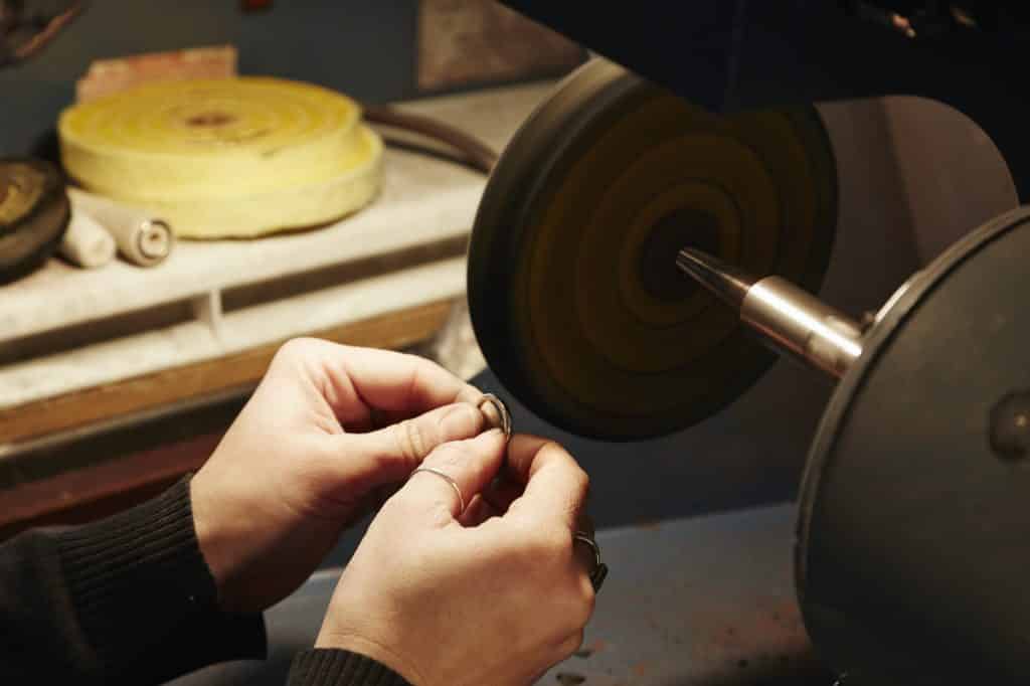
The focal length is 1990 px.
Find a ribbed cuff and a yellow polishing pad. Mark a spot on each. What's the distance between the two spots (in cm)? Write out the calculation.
Ribbed cuff: pixel (153, 592), depth ≈ 74.8 cm
Yellow polishing pad: pixel (224, 155), depth ≈ 115.0 cm
Difference across the image ≈ 20.5 cm
Depth difference = 115.0 − 74.8 = 40.2 cm
Total distance = √(difference across the image² + depth difference²) = √(20.5² + 40.2²) = 45.1 cm
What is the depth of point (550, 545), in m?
0.658
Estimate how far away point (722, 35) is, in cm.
58.2
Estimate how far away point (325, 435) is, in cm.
73.4
